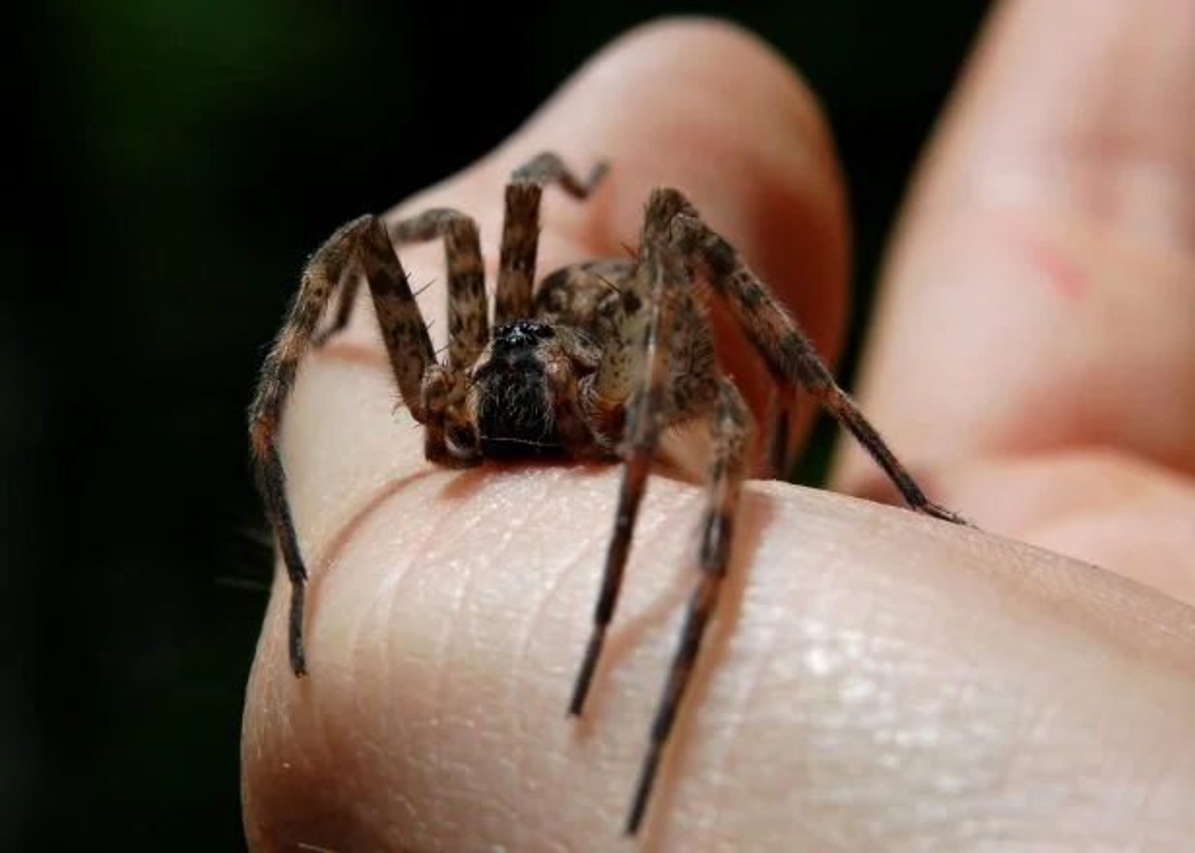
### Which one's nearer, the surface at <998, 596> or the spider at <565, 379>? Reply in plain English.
The surface at <998, 596> is the nearer one.

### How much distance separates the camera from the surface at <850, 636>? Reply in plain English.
The camera is 9.9 centimetres from the surface at <850, 636>.

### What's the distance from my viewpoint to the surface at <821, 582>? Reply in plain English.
About 10.2 centimetres.

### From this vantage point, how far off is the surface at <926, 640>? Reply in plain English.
The depth is 9.9 centimetres.

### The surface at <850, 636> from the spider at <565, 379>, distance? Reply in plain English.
Roughly 3.5 centimetres in a straight line.

